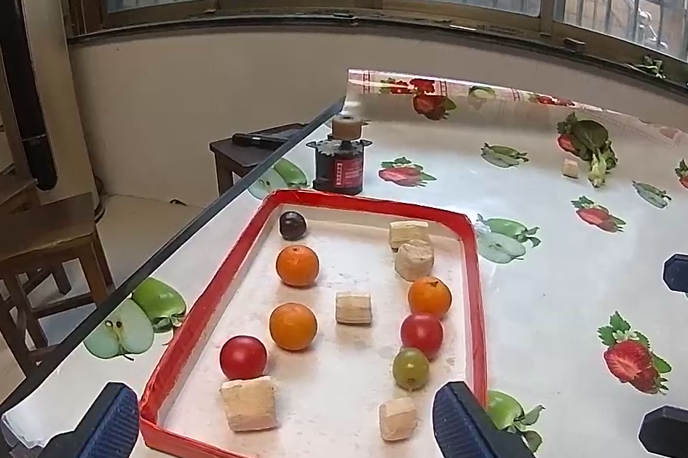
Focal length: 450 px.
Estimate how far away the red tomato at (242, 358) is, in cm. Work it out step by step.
Actual size ≈ 3.2 cm
Edge pixels: (219, 358), (267, 358)
Apparent size = 267 − 219 = 48 px
Depth = focal length × actual size ÷ apparent size = 450 × 3.2 ÷ 48 = 30.0 cm
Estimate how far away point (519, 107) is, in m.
0.660
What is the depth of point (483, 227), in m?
0.456
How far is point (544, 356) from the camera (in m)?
0.305
